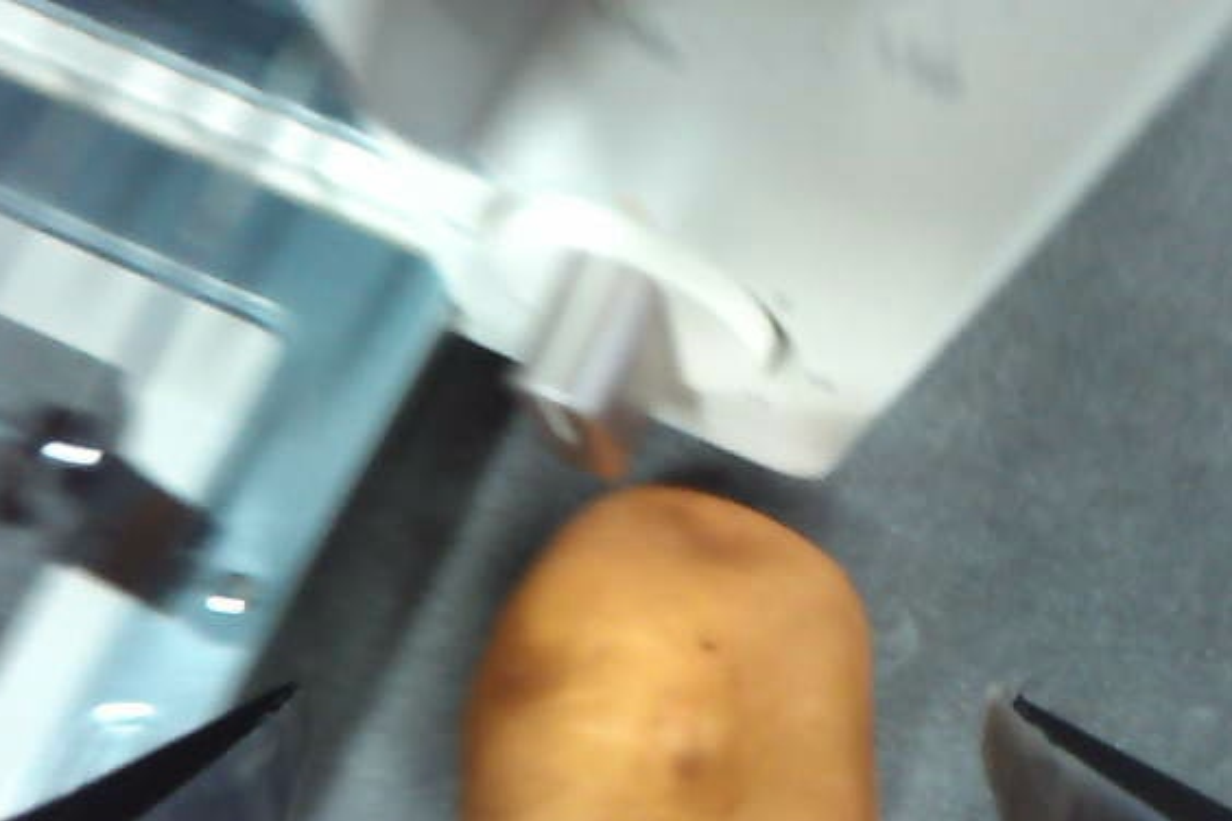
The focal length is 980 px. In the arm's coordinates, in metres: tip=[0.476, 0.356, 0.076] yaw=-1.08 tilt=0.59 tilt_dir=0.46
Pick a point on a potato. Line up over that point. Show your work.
Potato: at (669, 765)
Spot straight below the gripper: (663, 710)
Gap right in the picture ≈ 0.001 m
Gap up in the picture ≈ -0.007 m
Picture right, in the arm's axes = (cos(yaw), sin(yaw)) = (cos(-1.08), sin(-1.08)) = (0.471, -0.882)
Picture up, in the arm's axes = (-sin(yaw), cos(yaw)) = (0.882, 0.471)
Move = gap right × picture right + gap up × picture up = 0.001 × (0.471, -0.882) + (-0.007) × (0.882, 0.471) = (-0.006, -0.004) m
New position = tip + move = (0.476, 0.356) + (-0.006, -0.004) = (0.470, 0.352) m
Length of the move = √((-0.006)² + (-0.004)²) = 0.007 m
Lined up already (within 0.02 m)? 0.007 < 0.02, so yes
